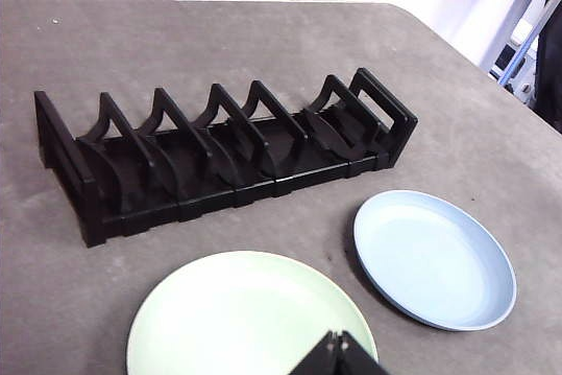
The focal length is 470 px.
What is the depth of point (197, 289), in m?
0.409
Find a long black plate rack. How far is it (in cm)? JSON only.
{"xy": [133, 182], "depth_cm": 44.7}
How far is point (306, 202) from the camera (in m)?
0.550
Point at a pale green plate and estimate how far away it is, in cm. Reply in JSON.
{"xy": [228, 324], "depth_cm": 40.8}
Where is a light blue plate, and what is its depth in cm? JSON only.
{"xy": [432, 260], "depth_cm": 55.7}
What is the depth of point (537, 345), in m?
0.528
